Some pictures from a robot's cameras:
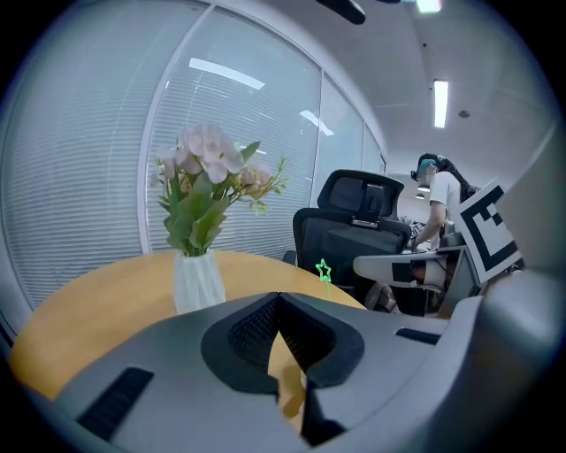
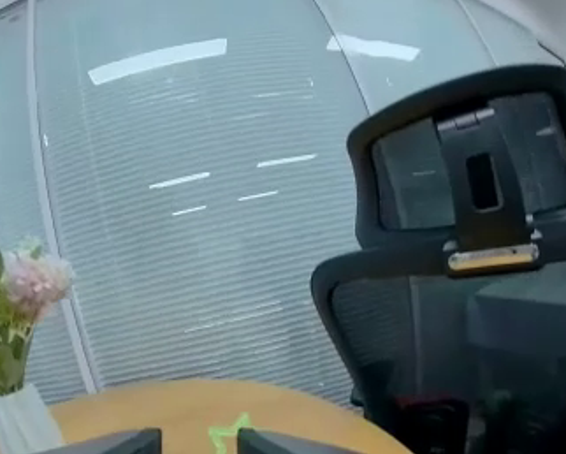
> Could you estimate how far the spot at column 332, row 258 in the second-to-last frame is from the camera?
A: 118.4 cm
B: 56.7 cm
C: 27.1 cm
B
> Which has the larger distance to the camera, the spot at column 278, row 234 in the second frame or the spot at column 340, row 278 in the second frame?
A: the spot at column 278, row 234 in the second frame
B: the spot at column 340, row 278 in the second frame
A
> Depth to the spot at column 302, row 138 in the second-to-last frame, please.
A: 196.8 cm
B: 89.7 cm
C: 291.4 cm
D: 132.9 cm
B
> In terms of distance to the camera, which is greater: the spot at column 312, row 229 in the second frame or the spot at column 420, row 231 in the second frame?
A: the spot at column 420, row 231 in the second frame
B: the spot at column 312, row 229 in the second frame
B
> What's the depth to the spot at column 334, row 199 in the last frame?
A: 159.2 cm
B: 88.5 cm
B
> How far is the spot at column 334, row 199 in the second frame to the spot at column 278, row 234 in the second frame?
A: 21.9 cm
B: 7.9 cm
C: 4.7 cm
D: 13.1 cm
A
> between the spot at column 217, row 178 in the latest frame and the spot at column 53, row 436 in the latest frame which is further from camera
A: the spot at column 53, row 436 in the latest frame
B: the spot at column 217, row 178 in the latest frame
B
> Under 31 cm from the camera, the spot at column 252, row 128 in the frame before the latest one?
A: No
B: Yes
A
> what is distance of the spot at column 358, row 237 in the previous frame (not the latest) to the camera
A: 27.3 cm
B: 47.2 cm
B
